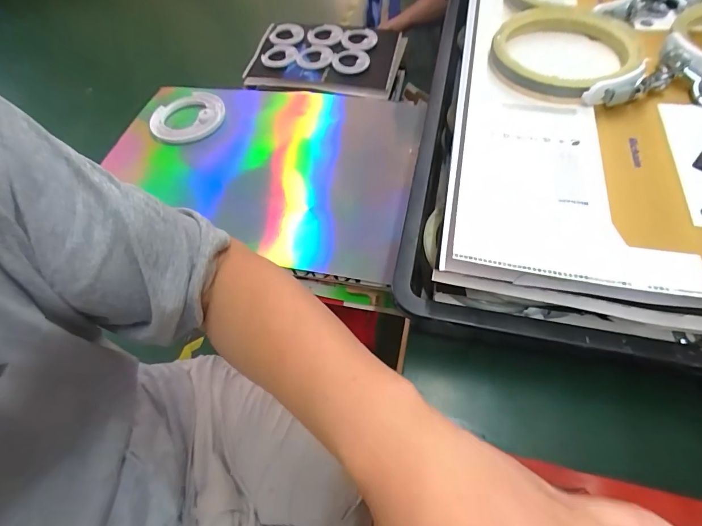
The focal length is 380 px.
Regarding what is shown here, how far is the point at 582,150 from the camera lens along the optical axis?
0.289m

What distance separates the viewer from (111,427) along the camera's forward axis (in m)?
0.338

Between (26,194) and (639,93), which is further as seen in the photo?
(639,93)

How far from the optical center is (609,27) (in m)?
0.345

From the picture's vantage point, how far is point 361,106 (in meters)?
0.682

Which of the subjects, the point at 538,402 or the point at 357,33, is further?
the point at 357,33

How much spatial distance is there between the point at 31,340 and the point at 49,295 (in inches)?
1.12

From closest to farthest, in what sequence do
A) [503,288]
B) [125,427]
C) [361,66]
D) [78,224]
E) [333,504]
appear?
[78,224] < [503,288] < [125,427] < [333,504] < [361,66]

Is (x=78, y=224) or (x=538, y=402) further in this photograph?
(x=538, y=402)

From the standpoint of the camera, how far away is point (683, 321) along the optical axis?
258mm

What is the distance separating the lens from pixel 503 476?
0.584 ft

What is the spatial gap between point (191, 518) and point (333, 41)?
147.0 cm

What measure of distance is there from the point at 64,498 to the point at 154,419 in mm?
102

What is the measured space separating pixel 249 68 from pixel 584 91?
1.257 m

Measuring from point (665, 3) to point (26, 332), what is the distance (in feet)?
2.018

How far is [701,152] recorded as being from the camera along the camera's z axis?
0.909 feet

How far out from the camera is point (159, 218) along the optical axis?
273 millimetres

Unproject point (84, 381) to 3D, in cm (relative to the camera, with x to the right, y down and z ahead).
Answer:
(-20.7, 9.2, 29.3)

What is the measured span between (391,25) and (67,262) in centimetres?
180.8

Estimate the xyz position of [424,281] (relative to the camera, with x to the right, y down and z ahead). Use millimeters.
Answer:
(73, 18, 373)

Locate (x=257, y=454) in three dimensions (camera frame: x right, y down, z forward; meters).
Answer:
(-0.104, 0.214, 0.420)

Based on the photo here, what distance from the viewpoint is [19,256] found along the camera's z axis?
203 millimetres

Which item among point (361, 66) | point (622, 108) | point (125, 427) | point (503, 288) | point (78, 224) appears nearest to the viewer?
point (78, 224)
